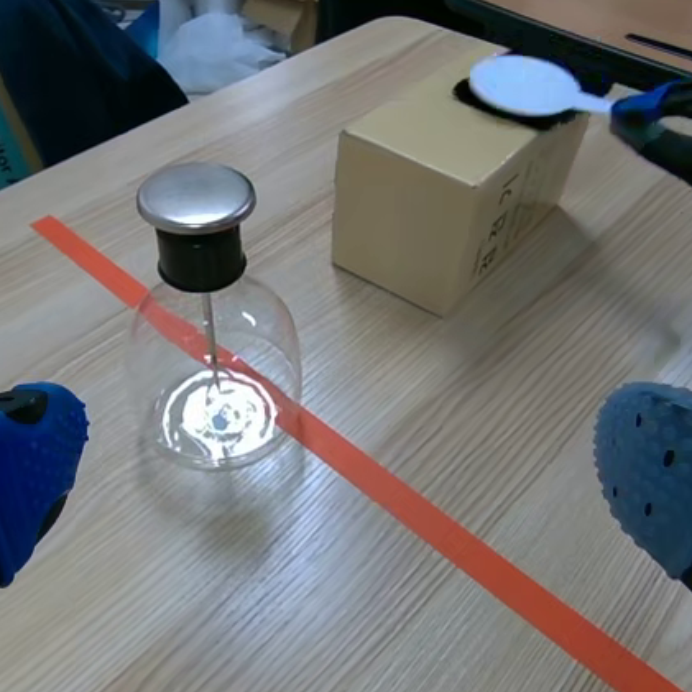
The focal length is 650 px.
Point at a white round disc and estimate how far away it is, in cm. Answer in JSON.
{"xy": [518, 84], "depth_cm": 41.0}
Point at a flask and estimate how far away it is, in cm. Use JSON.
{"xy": [207, 392], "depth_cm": 32.2}
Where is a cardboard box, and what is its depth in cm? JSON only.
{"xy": [444, 183], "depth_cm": 37.1}
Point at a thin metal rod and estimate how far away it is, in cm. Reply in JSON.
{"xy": [207, 301], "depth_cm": 29.5}
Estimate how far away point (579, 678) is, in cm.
28.5
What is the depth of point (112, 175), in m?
0.538
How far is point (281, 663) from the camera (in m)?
0.292
